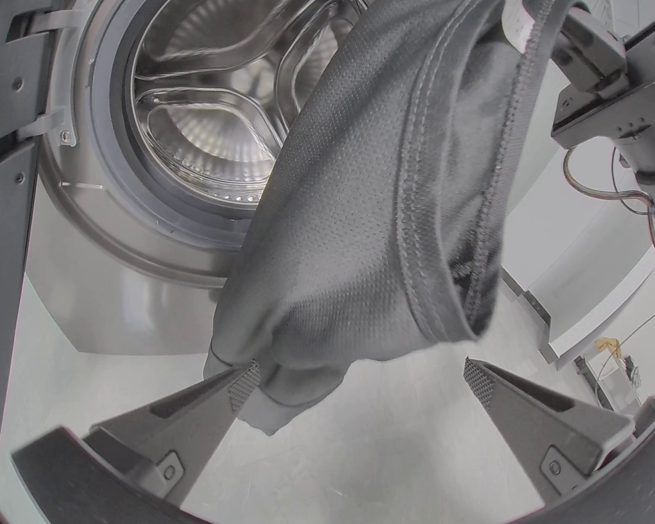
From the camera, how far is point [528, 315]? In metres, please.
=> 1.47 metres
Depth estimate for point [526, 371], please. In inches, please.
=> 34 inches
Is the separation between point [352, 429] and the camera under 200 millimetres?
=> no
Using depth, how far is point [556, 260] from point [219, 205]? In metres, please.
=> 2.61 metres
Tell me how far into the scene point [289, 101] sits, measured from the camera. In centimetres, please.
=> 40 centimetres
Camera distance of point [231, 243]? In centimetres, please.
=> 26 centimetres
